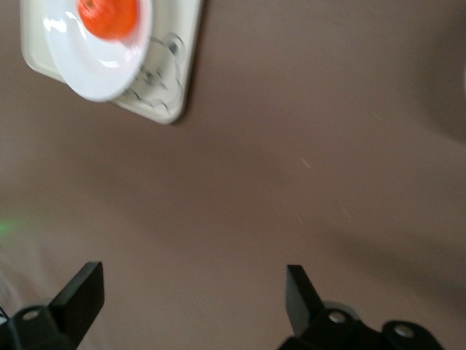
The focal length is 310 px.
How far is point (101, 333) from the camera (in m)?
0.645
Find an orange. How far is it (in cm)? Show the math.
Location: (107, 6)
Edge pixels: (77, 8), (139, 8)
Size in the image = 139 - 77 = 62 px
Physical size ≈ 7.8 cm
Depth = focal length * physical size / size in the image = 310 * 7.8 / 62 = 39.0 cm
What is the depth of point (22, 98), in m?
0.620
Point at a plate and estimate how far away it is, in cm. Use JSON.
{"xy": [87, 77], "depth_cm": 46.4}
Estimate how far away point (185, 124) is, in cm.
41.2
